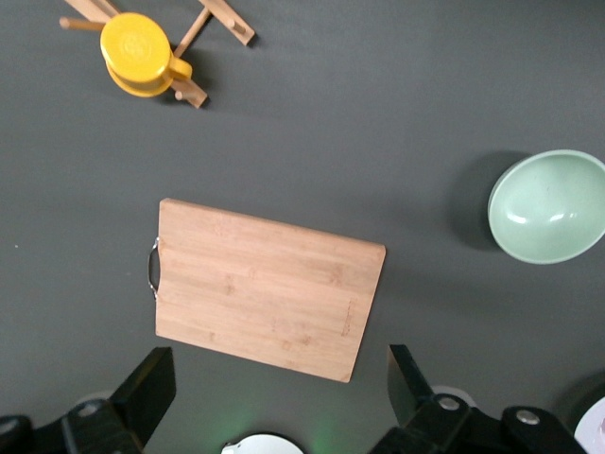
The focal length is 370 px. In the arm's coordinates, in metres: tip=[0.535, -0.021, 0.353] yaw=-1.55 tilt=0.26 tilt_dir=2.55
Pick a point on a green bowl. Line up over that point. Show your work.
Green bowl: pixel (548, 205)
Spot straight below the gripper: (337, 198)
Offset right in the picture ≈ 0.268 m
Offset up in the picture ≈ -0.005 m
Picture right, in the arm's axes = (cos(yaw), sin(yaw)) = (cos(-1.55), sin(-1.55)) = (0.021, -1.000)
Picture up, in the arm's axes = (-sin(yaw), cos(yaw)) = (1.000, 0.021)
Move = offset right · picture right + offset up · picture up = 0.268 · (0.021, -1.000) + (-0.005) · (1.000, 0.021) = (0.001, -0.268) m
Target = tip + move = (0.535, -0.021) + (0.001, -0.268) = (0.536, -0.289) m
Distance to move = √(0.001² + (-0.268)²) = 0.268 m
Already lined up (within 0.02 m)? 0.268 ≥ 0.02, so no
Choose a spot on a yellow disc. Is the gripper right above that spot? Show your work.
Yellow disc: pixel (139, 53)
Spot straight below the gripper: (337, 198)
Offset right in the picture ≈ -0.199 m
Offset up in the picture ≈ 0.176 m
Picture right, in the arm's axes = (cos(yaw), sin(yaw)) = (cos(-1.55), sin(-1.55)) = (0.021, -1.000)
Picture up, in the arm's axes = (-sin(yaw), cos(yaw)) = (1.000, 0.021)
Move = offset right · picture right + offset up · picture up = -0.199 · (0.021, -1.000) + 0.176 · (1.000, 0.021) = (0.172, 0.203) m
Target = tip + move = (0.535, -0.021) + (0.172, 0.203) = (0.707, 0.182) m
Distance to move = √(0.172² + 0.203²) = 0.266 m
Lined up (within 0.02 m)? 0.266 ≥ 0.02, so no
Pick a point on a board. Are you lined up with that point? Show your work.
Board: pixel (265, 288)
Spot straight below the gripper: (337, 198)
Offset right in the picture ≈ -0.107 m
Offset up in the picture ≈ -0.138 m
Picture right, in the arm's axes = (cos(yaw), sin(yaw)) = (cos(-1.55), sin(-1.55)) = (0.021, -1.000)
Picture up, in the arm's axes = (-sin(yaw), cos(yaw)) = (1.000, 0.021)
Move = offset right · picture right + offset up · picture up = -0.107 · (0.021, -1.000) + (-0.138) · (1.000, 0.021) = (-0.140, 0.104) m
Target = tip + move = (0.535, -0.021) + (-0.140, 0.104) = (0.395, 0.083) m
Distance to move = √((-0.140)² + 0.104²) = 0.174 m
Lined up (within 0.02 m)? 0.174 ≥ 0.02, so no
